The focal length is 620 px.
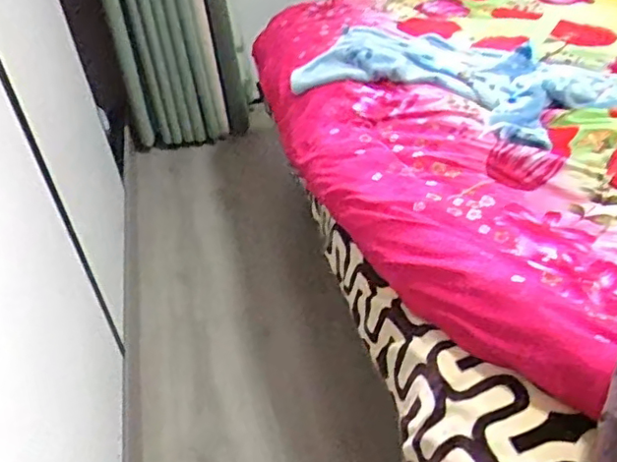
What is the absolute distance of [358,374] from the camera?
1.455 metres

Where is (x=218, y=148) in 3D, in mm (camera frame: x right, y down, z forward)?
(-320, -294, 2215)

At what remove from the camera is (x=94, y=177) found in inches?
66.60

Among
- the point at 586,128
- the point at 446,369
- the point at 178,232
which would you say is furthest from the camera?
the point at 178,232

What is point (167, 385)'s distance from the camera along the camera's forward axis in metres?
1.486

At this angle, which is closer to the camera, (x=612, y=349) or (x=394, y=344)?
(x=612, y=349)

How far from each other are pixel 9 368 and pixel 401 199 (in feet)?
3.047

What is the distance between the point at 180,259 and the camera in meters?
1.859

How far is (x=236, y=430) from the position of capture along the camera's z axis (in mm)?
1403

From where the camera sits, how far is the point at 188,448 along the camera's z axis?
135.4 cm

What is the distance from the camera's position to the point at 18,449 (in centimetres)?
143.4

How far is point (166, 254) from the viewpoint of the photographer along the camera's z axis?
1841mm

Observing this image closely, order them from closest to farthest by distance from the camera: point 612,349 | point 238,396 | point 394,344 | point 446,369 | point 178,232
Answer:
point 612,349 → point 446,369 → point 394,344 → point 238,396 → point 178,232

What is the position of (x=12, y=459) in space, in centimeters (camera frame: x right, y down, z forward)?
(-68.7, 53.1, 143.6)

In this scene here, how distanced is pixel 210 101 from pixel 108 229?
0.786 meters

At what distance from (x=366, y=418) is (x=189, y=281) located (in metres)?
0.707

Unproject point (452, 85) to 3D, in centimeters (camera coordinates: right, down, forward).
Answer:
(30.9, -31.4, 133.2)

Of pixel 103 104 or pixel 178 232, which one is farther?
pixel 103 104

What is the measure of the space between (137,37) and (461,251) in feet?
4.989

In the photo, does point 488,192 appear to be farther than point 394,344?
Yes

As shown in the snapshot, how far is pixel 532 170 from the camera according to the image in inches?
43.04

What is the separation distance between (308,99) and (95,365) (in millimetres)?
765

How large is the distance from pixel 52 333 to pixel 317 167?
2.224ft
